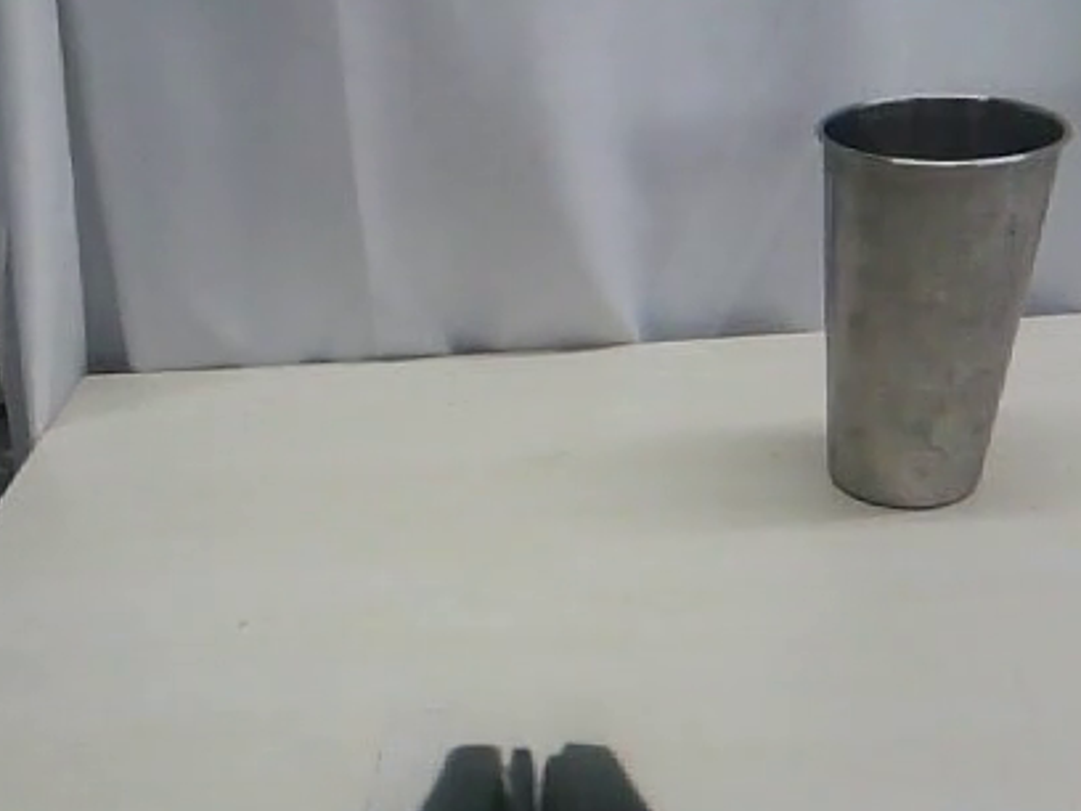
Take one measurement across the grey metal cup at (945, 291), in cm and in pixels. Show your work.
Real size ~ 15.6 cm
Opposite edges: (945, 99), (945, 502)
Size in the image = 502 - 99 = 403 px
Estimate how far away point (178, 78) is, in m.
0.622
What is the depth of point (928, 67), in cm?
63.0
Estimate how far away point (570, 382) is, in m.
0.662
